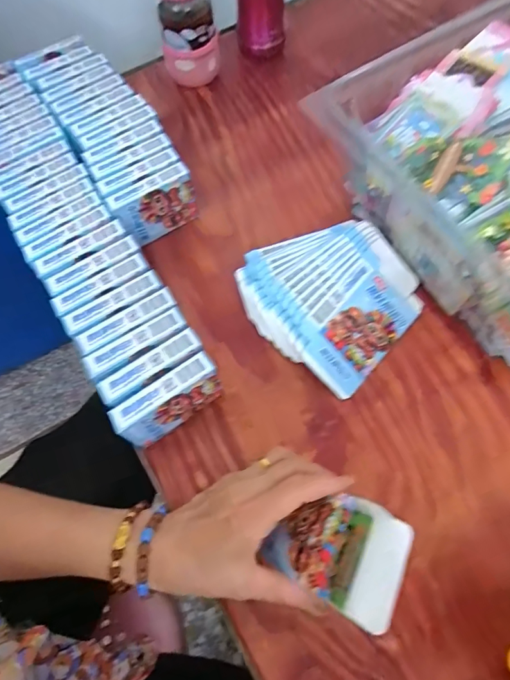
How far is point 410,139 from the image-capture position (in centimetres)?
41.4

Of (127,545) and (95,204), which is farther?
(95,204)

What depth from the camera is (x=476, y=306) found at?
0.39 m

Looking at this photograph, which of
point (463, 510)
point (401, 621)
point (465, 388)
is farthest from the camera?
point (465, 388)

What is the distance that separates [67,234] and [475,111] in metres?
0.41

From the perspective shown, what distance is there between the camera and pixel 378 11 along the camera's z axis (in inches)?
25.26

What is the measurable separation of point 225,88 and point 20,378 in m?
0.90

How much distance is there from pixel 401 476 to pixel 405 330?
0.464 feet

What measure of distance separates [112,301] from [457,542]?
363mm

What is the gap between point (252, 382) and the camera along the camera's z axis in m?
0.42

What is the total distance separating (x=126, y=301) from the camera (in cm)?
39.2

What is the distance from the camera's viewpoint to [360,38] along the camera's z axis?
2.086 feet

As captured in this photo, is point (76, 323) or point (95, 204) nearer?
point (76, 323)

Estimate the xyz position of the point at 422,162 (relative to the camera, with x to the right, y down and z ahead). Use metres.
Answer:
(0.154, -0.164, 0.396)

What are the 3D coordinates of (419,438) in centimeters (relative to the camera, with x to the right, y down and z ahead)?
(15.2, 9.0, 39.6)

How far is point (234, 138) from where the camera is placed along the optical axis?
22.42 inches

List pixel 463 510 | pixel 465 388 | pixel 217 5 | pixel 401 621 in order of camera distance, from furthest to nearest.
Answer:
pixel 217 5 → pixel 465 388 → pixel 463 510 → pixel 401 621

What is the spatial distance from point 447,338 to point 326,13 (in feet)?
1.76

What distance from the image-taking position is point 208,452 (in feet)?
1.31

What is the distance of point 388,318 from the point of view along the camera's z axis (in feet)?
1.40

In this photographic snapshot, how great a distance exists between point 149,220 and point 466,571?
0.45 metres

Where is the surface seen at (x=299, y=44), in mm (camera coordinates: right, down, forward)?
(66, -439, 639)

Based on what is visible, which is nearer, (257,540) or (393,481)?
(257,540)
